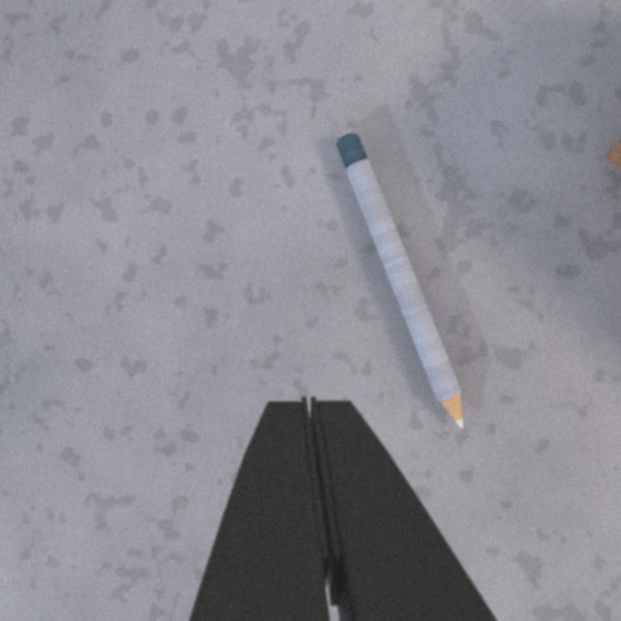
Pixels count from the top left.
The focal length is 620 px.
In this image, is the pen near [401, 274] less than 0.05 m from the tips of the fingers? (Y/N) N
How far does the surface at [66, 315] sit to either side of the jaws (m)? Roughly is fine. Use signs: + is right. -0.07
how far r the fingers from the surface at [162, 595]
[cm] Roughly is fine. 11
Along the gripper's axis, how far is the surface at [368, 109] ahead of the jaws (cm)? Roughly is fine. 10
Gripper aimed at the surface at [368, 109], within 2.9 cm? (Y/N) N
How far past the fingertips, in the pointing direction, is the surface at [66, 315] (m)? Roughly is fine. 0.09
